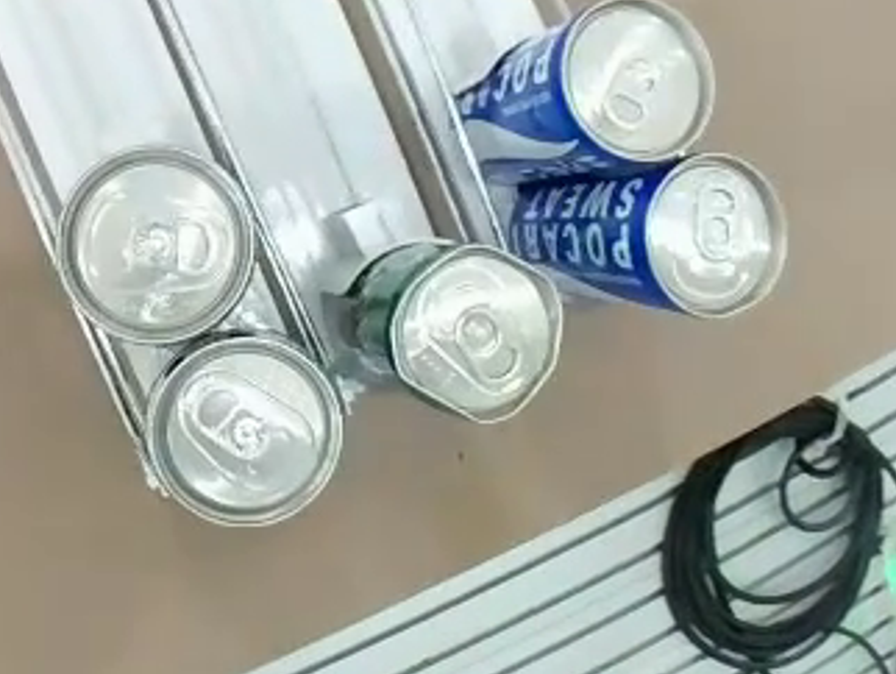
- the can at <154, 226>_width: 0.054 m
